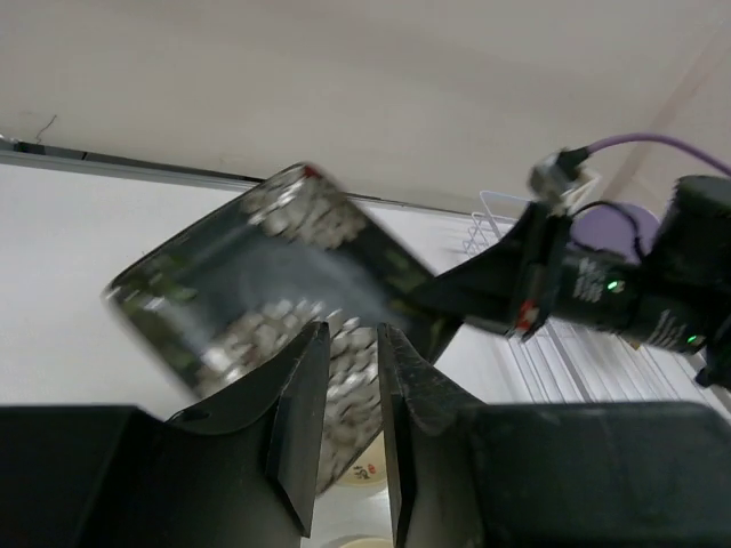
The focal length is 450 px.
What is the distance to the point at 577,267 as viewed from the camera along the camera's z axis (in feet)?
1.00

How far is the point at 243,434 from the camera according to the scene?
0.06 m

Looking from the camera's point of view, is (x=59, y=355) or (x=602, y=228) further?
(x=602, y=228)

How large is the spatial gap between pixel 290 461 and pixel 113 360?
42.0 cm

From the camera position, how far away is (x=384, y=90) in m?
0.68

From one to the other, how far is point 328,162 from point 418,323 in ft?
1.61

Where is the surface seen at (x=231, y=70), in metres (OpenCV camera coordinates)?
(-0.189, -0.288, 0.607)

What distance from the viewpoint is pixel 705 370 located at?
28.8cm

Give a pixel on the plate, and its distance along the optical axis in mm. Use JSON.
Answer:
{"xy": [275, 287], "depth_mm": 300}

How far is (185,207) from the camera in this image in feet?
2.04

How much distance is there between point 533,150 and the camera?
32.98 inches

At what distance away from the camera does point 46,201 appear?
54.6cm

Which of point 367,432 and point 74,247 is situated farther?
point 74,247

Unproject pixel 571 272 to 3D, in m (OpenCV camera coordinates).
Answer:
(0.138, -0.006, 0.304)

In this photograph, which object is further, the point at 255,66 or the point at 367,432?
the point at 255,66

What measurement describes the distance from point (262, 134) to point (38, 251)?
0.34 metres

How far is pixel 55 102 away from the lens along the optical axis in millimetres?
582

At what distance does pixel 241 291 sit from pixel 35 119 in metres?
0.52
